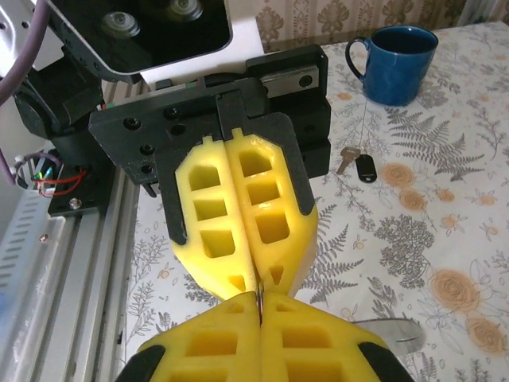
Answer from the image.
- the blue mug at column 398, row 83 side relative to gripper (left/right): right
- range to the black key at column 364, row 163 from gripper tips: 0.337 meters
- the blue mug at column 398, row 83 forward offset from the jaw tips along the gripper's pointing direction: 0.388 meters
- gripper-frame vertical shift to the blue mug at column 398, row 83: up by 0.024 meters
